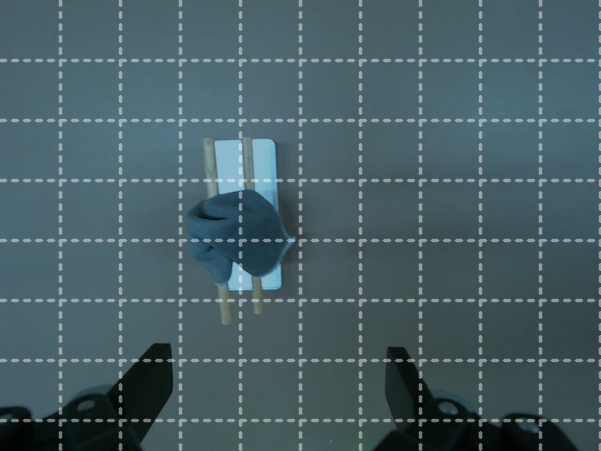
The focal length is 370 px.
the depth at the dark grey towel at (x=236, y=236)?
41.8 centimetres

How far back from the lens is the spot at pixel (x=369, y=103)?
54.0 centimetres

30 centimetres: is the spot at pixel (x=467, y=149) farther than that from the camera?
yes

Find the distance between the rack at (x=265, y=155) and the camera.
55.0 centimetres

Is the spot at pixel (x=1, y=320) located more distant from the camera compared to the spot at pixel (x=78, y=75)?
yes

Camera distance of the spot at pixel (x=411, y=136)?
54.9 centimetres

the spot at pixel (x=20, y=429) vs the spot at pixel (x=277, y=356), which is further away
the spot at pixel (x=277, y=356)

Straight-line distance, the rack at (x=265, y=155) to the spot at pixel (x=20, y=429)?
48.2 centimetres

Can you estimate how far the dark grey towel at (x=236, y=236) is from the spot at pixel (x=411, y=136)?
31.1 centimetres

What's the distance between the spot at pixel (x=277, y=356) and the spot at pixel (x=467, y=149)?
45.8 centimetres

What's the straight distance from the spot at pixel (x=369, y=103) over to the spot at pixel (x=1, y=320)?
71.2 centimetres

